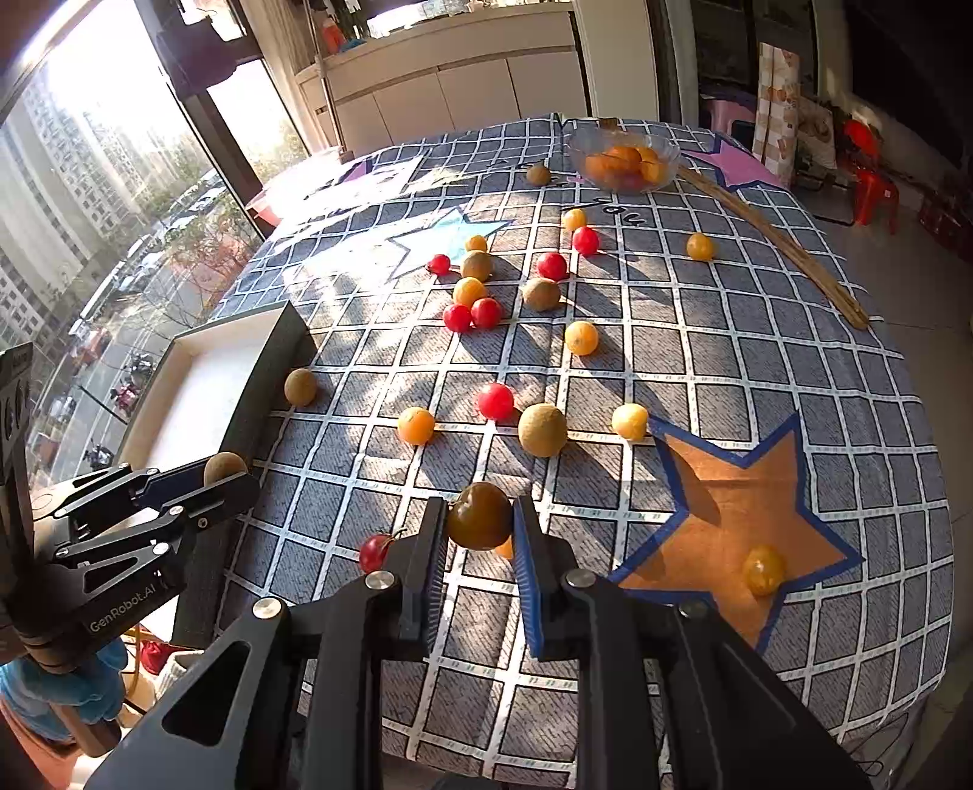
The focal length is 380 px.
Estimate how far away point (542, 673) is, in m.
0.136
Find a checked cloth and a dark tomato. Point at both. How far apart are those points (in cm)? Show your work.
Checked cloth: pixel (730, 365), depth: about 19.5 cm
Dark tomato: pixel (480, 515), depth: about 10.8 cm
Gap in the image plane: about 17.0 cm
Depth gap = 19.5 - 10.8 = 8.7 cm
Distance = sqrt(gap in the image plane^2 + depth gap^2) = sqrt(17.0^2 + 8.7^2) = 19.1 cm
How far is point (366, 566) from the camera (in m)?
0.170
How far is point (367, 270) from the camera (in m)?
0.338
